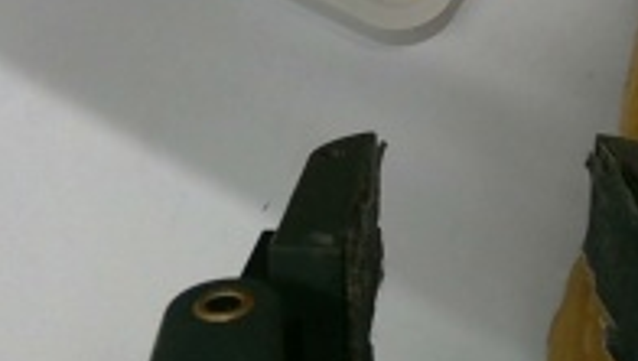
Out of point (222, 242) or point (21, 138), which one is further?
point (21, 138)

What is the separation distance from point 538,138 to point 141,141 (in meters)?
0.141

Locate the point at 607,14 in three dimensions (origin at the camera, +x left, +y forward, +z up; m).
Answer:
(-0.105, 0.245, 0.061)

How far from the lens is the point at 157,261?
9.87 inches

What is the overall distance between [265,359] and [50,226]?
0.708 ft

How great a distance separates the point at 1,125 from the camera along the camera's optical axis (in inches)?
10.89

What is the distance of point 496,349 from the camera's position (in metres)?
0.222

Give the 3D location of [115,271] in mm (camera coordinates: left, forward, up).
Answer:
(67, 253, -30)

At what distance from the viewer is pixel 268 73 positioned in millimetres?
263

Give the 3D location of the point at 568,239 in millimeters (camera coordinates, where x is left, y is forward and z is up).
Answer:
(-83, 227, -20)

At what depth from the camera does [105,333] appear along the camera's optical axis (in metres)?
0.247

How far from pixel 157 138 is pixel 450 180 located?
0.106 meters

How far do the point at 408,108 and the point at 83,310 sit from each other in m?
0.129

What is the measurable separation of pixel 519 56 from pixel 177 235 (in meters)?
0.135

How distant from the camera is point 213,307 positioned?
0.240 feet

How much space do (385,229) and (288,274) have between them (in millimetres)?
165

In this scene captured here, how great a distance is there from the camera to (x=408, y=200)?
240mm

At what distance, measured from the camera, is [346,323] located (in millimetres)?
77

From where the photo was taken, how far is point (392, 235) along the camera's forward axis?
23.8cm

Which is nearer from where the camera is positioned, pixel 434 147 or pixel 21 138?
pixel 434 147

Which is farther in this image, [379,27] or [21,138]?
[21,138]
